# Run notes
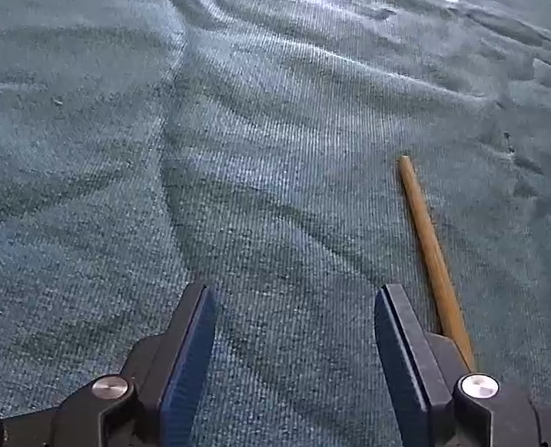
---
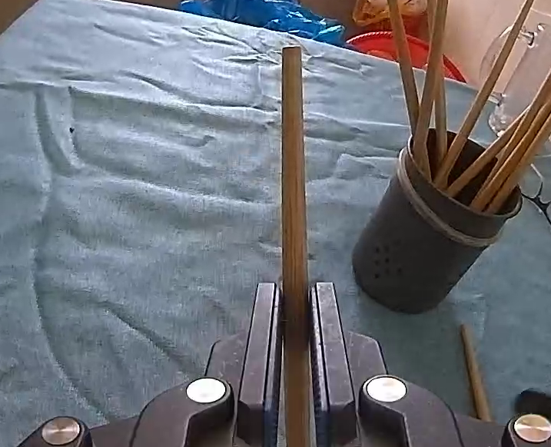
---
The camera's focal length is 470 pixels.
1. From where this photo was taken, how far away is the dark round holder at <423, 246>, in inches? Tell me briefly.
Somewhere near 10.6 in.
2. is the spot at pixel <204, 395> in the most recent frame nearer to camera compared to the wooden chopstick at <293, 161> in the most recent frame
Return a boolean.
True
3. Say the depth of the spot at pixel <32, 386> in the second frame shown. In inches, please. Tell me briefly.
It's about 8.2 in away.
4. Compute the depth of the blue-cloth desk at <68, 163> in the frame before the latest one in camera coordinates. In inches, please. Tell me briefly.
6.0 in or so.
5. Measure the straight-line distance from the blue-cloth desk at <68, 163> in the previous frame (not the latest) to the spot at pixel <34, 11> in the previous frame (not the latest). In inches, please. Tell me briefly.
Somewhere around 4.1 in.
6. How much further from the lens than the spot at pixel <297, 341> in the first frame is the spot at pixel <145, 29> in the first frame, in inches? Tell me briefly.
My estimate is 2.6 in.
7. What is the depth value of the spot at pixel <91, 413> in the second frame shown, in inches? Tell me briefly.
It's about 8.3 in away.
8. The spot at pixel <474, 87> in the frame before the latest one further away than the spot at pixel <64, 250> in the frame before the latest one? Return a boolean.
True
